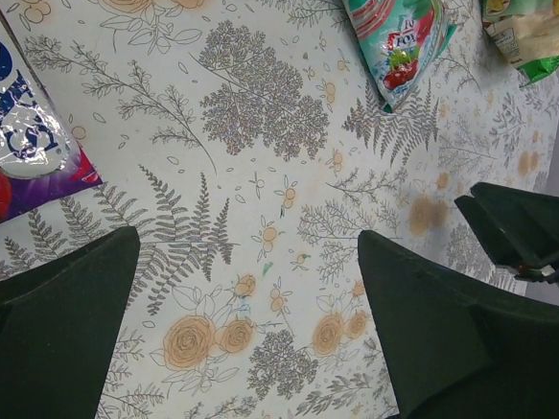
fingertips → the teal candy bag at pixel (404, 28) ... 25.6 centimetres
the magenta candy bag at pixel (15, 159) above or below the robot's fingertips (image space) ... Above
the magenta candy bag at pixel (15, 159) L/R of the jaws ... Left
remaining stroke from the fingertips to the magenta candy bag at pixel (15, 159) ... 3.9 centimetres
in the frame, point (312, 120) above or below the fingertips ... Above
